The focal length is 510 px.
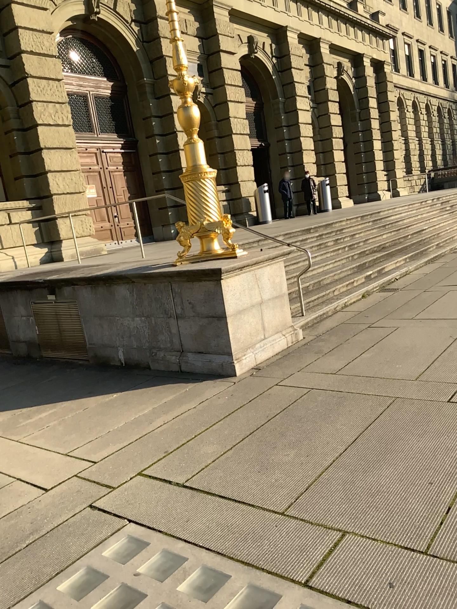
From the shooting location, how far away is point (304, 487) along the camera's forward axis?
9.32 ft

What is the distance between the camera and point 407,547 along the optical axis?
2.22 meters

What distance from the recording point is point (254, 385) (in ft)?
15.3

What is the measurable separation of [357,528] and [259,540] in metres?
0.47

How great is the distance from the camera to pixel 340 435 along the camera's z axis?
11.2 feet

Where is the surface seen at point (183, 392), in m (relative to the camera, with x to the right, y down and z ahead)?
(-0.42, 0.90, 4.78)

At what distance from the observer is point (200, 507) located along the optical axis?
2.83 m

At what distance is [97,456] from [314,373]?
82.2 inches

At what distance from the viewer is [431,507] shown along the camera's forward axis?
2475mm

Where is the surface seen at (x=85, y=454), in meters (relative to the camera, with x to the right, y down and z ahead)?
(-1.05, 1.16, 3.74)

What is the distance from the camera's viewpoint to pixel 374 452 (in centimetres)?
310

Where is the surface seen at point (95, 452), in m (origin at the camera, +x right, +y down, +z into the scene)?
(-0.98, 1.14, 3.76)

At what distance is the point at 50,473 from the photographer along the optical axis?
351 cm

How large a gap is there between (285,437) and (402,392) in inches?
43.3

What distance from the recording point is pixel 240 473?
3.12m

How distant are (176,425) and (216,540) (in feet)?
5.16
